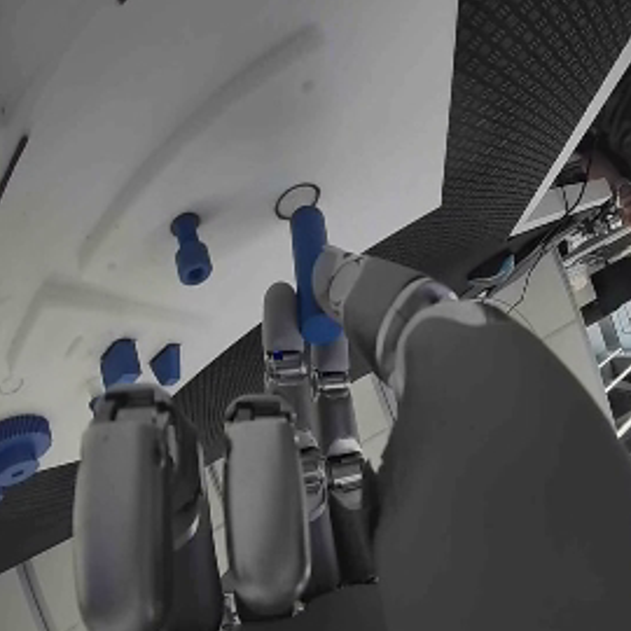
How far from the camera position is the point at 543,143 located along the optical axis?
8.04 inches

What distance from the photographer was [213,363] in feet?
0.98

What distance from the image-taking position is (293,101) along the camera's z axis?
10.8cm

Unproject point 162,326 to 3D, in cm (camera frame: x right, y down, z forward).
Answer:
(-9.2, 0.2, 18.3)

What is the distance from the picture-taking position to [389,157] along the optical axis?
158 millimetres

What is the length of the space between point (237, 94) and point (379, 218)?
132 millimetres

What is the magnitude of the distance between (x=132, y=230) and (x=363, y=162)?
0.349ft

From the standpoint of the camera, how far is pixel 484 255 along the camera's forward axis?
1.560ft

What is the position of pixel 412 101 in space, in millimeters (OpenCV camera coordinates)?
(39, -80, 131)

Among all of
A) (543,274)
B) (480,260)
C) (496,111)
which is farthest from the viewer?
(543,274)

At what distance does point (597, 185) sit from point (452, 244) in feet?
1.63

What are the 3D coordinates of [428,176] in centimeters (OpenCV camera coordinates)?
(6.8, -7.4, 19.0)

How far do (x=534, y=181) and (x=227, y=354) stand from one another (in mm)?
334

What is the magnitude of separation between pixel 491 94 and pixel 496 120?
2.6 cm

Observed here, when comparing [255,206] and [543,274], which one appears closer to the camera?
[255,206]

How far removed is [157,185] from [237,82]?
4.0cm

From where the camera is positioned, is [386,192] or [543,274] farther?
[543,274]

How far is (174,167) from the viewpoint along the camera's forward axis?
0.10 meters

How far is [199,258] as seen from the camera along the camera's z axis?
0.393 feet

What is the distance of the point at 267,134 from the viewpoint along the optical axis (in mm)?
115

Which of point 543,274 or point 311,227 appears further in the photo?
point 543,274

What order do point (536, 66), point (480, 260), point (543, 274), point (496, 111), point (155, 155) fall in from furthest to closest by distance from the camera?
point (543, 274)
point (480, 260)
point (496, 111)
point (536, 66)
point (155, 155)

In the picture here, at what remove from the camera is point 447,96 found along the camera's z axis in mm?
134
